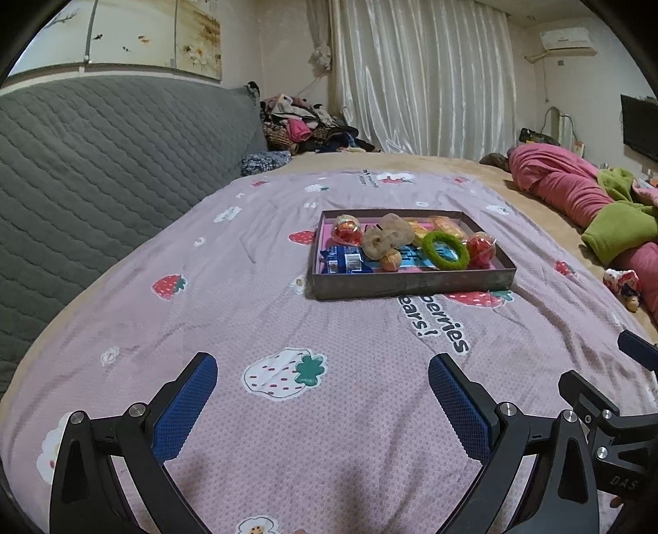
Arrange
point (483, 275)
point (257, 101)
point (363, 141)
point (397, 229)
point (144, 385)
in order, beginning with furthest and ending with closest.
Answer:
point (363, 141)
point (257, 101)
point (397, 229)
point (483, 275)
point (144, 385)

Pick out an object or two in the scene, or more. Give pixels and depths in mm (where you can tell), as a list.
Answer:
- green fuzzy ring (445, 250)
- grey quilted headboard (103, 164)
- shallow brown tray (411, 283): 313 mm
- beige scrunchie (387, 240): 352 mm

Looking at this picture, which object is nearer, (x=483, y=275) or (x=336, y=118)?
(x=483, y=275)

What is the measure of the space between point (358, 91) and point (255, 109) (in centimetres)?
123.8

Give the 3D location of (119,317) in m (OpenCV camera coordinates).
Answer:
(-0.303, 0.053, 0.282)

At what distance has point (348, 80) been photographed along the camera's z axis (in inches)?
77.14

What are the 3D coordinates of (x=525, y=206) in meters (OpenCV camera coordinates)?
(0.673, -0.254, 0.626)

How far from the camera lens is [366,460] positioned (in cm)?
14.8

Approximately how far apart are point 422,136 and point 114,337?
282.2 centimetres

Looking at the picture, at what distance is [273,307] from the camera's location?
30.4 centimetres

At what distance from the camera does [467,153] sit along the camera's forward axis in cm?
227.4

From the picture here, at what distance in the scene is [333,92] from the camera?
6.868 feet

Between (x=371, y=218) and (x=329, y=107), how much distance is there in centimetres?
237.6

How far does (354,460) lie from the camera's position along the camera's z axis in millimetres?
149

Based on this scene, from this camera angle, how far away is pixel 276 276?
362 millimetres

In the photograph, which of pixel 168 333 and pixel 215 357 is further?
pixel 168 333

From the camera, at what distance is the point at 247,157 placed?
1220 mm

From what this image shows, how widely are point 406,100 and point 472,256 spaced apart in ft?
8.22
